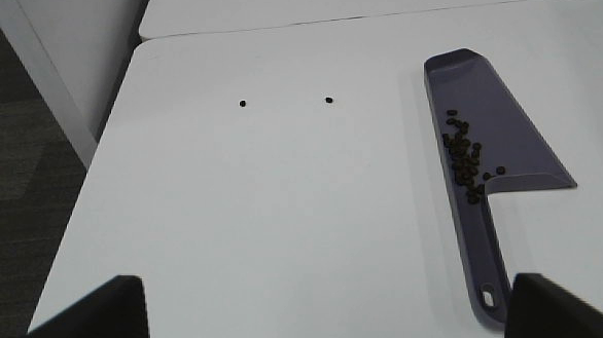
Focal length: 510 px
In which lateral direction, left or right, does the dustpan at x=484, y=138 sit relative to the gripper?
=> The answer is right.
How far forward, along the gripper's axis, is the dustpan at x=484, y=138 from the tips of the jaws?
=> About 15.4 in along the axis.
